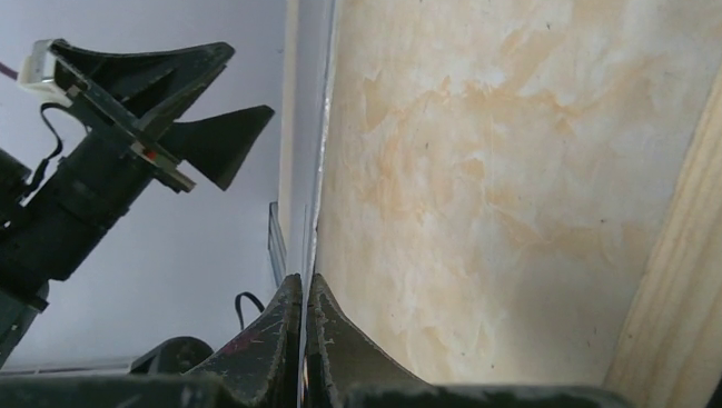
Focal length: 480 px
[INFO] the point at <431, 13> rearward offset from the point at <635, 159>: 3 inches.
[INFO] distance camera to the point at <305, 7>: 17 inches.
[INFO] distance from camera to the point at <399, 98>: 8 inches.
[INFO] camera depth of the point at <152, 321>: 28 inches.
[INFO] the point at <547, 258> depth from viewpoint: 5 inches.
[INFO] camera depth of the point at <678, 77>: 4 inches.
